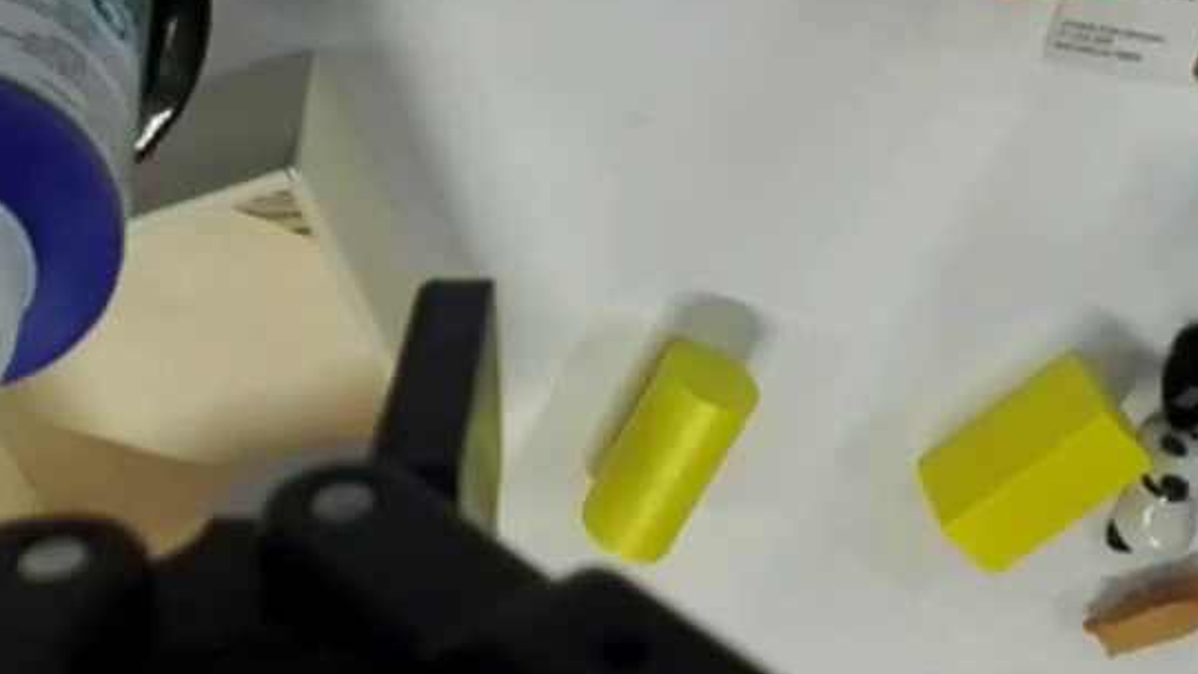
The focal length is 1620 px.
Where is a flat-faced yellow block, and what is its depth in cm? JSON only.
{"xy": [1032, 464], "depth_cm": 47.3}
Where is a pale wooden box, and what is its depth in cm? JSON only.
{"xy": [211, 335], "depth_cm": 45.3}
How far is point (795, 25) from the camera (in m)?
0.427
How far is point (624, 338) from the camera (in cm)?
47.2
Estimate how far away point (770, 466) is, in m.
0.501
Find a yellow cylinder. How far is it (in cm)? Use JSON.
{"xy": [673, 448], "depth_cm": 46.2}
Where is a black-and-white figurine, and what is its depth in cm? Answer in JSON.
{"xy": [1176, 471], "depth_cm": 49.5}
